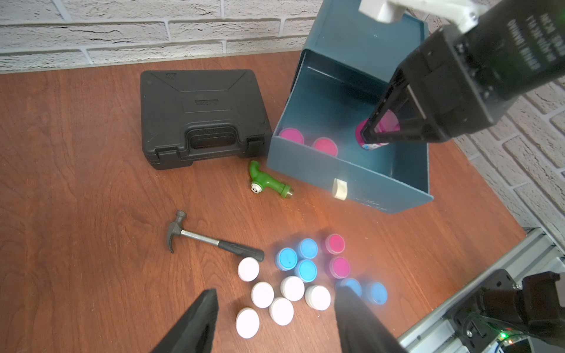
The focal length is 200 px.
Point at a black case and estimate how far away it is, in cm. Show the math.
Pixel: (204, 119)
Edges: (141, 120), (267, 118)
Size in the image = sqrt((267 - 141)**2 + (120 - 118)**2) = 126 px
Actual size ~ 22.6 cm
Depth = focal length * actual size / size in the image = 200 * 22.6 / 126 = 35.9 cm
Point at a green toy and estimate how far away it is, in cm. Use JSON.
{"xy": [262, 180], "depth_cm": 39.4}
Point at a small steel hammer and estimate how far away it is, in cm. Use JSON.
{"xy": [242, 250], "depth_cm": 34.7}
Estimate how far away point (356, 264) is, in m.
0.391
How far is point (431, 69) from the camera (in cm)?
15.8
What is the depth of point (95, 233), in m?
0.326
